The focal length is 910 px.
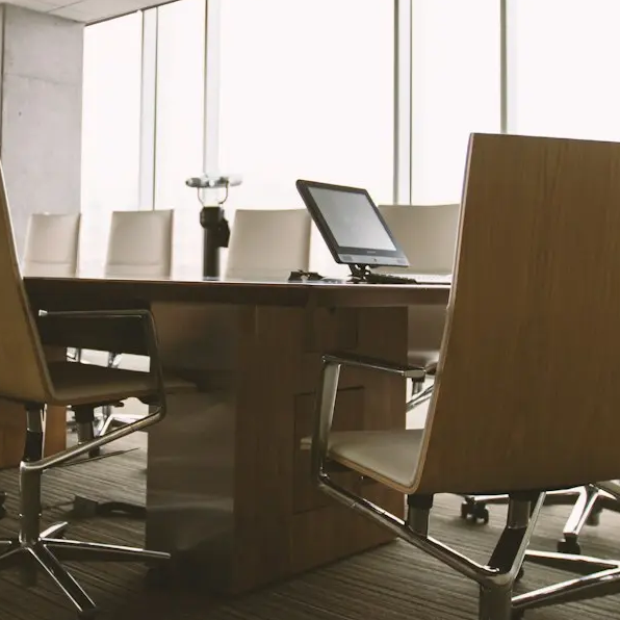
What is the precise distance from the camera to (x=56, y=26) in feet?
30.0

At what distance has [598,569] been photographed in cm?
281

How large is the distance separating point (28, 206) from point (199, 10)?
261 cm

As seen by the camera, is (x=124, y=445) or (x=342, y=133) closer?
(x=124, y=445)

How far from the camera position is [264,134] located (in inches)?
333

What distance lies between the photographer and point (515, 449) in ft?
5.27

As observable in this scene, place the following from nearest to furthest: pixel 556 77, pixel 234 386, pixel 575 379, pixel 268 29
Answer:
pixel 575 379 < pixel 234 386 < pixel 556 77 < pixel 268 29

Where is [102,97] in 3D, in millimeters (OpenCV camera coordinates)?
(-2242, -2304, 9550)

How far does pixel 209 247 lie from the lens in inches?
126

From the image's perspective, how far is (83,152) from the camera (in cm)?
962

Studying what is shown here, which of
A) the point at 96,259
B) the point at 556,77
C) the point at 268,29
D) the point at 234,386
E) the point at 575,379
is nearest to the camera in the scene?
the point at 575,379

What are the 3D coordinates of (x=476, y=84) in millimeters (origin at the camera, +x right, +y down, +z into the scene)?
(1256, -1731, 7108)

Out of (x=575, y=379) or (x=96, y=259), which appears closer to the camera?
(x=575, y=379)

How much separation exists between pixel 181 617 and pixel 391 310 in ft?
3.76

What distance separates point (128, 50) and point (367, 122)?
10.5ft

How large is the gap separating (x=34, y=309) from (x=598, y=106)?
18.0 ft

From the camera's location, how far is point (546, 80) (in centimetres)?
689

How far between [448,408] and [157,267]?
149 inches

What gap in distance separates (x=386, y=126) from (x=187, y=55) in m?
2.60

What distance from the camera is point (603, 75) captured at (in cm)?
677

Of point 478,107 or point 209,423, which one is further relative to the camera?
point 478,107

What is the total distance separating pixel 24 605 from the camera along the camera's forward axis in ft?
7.75

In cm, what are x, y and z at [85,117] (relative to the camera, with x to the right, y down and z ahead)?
(-244, -210, 961)
